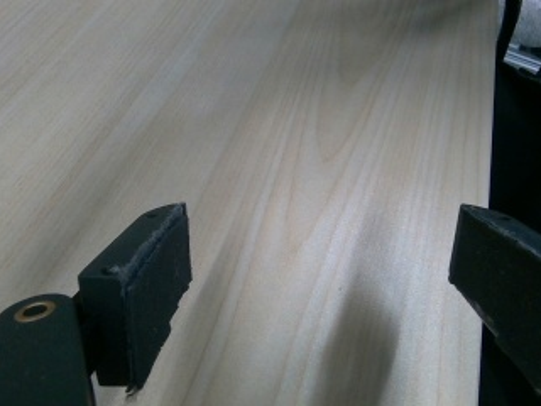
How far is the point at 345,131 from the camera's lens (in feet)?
0.509

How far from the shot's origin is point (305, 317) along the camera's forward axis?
120 millimetres

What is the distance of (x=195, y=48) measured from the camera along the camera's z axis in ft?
0.544

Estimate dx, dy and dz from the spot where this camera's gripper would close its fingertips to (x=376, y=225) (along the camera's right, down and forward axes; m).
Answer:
(0.025, 0.001, 0.024)

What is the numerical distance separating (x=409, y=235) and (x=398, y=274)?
17 millimetres

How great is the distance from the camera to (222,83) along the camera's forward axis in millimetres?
159

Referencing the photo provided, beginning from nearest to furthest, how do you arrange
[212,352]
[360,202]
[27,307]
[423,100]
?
[27,307]
[212,352]
[360,202]
[423,100]

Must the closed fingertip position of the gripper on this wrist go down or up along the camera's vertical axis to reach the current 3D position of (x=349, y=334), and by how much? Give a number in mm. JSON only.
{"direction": "down", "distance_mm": 36}

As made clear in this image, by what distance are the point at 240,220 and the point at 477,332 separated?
9.1cm

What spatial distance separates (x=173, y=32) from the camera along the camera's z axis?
16.9 centimetres

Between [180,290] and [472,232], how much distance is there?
2.82 inches

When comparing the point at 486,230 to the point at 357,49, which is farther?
the point at 357,49

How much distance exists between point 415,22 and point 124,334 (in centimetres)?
20.1

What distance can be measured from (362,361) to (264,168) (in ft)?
0.251

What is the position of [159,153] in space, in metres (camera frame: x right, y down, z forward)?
(-0.042, -0.019, 0.141)

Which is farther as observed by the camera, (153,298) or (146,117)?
(146,117)

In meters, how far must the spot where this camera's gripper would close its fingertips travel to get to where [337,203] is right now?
0.030

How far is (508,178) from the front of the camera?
235 mm

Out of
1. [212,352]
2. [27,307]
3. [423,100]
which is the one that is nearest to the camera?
[27,307]

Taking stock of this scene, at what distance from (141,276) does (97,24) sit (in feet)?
0.468

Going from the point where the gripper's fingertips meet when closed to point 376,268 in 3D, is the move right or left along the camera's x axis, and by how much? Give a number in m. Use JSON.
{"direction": "right", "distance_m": 0.023}

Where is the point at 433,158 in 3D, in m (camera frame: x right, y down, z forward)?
(0.070, -0.019, 0.154)

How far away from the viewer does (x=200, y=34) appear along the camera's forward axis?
0.170 meters

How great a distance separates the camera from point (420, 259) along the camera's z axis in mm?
133

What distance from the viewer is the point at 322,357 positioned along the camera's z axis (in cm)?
11.5

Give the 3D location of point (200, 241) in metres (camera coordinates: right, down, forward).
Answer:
(-0.024, 0.013, 0.128)

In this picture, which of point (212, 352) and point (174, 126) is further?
point (174, 126)
